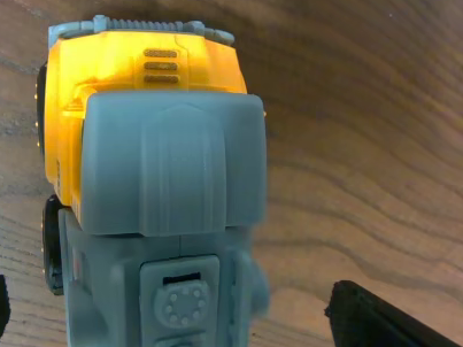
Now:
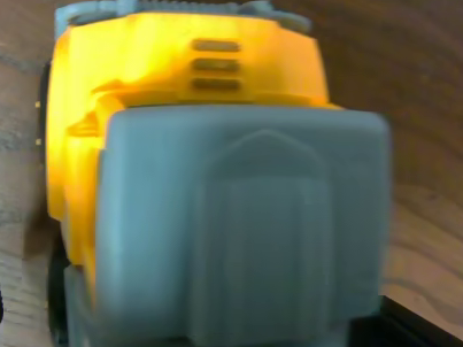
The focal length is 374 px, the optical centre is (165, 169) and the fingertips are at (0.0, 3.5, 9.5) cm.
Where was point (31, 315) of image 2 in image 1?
[27, 272]
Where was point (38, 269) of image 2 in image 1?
[32, 232]
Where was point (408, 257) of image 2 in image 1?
[336, 224]
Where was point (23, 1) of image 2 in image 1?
[20, 19]
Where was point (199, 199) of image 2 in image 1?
[143, 145]
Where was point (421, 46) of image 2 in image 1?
[333, 53]
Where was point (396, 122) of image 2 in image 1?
[318, 111]
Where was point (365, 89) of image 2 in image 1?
[292, 85]
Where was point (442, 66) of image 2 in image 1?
[352, 69]
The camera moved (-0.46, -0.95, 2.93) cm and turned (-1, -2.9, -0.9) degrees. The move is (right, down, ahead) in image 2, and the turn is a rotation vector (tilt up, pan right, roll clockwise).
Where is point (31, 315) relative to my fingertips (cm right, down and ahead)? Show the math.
Match in image 1: (27, 272)
Lens distortion: small
Without the rotation = (27, 272) rotated by (1, 2.9, 0.9) degrees = (47, 261)
Parallax in y = 261 - 315 = -54 px
Pixels from centre = 261 - 169 = 92 px
Depth = (focal length * move down - pixels from centre * move ahead) / parallax = (374 * (-0.95) - 92 * 2.93) / (-54) = (-355.3 - 269.56) / (-54) = -624.86 / (-54) = 11.6 cm
Right of the camera = (x - centre x) * depth / focal length = (31 - 165) * 11.6 / 374 = -4.2 cm
Down from the camera = (y - centre y) * depth / focal length = (315 - 169) * 11.6 / 374 = 4.5 cm
From the fingertips = (right, down, depth) - fingertips = (-4.2, 4.5, 11.6) - (0.0, 3.5, 9.5) = (-4.2, 1.0, 2.1) cm
Between the fingers? no
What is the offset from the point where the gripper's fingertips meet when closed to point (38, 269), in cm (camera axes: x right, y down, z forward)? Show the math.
Match in image 1: (32, 232)
Lens distortion: small
Without the rotation = (32, 232) rotated by (1, 2.9, 0.9) degrees = (52, 222)
Parallax in y = 222 - 269 = -47 px
Pixels from centre = 222 - 169 = 53 px
Depth = (focal length * move down - pixels from centre * move ahead) / parallax = (374 * (-0.95) - 53 * 2.93) / (-47) = (-355.3 - 155.29) / (-47) = -510.59 / (-47) = 10.9 cm
Right of the camera = (x - centre x) * depth / focal length = (38 - 165) * 10.9 / 374 = -3.7 cm
Down from the camera = (y - centre y) * depth / focal length = (269 - 169) * 10.9 / 374 = 2.9 cm
From the fingertips = (right, down, depth) - fingertips = (-3.7, 2.9, 10.9) - (0.0, 3.5, 9.5) = (-3.7, -0.6, 1.4) cm
Between the fingers? maybe
